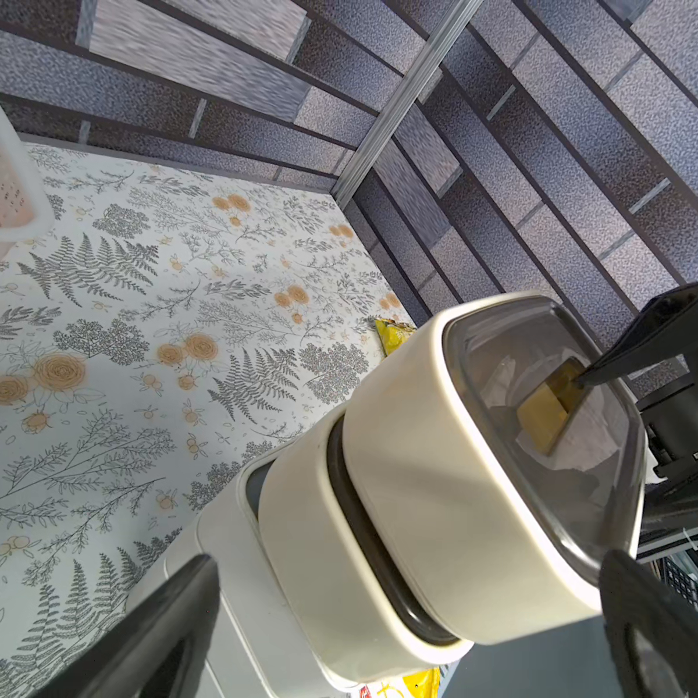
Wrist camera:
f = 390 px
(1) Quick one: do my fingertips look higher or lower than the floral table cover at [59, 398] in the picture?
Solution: Lower
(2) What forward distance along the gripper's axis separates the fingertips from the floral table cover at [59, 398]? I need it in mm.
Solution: 257 mm
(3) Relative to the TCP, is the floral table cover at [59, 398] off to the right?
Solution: No
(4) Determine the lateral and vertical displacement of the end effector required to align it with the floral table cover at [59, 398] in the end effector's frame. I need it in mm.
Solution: Left by 336 mm and down by 127 mm
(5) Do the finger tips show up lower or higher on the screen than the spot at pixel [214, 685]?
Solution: Higher
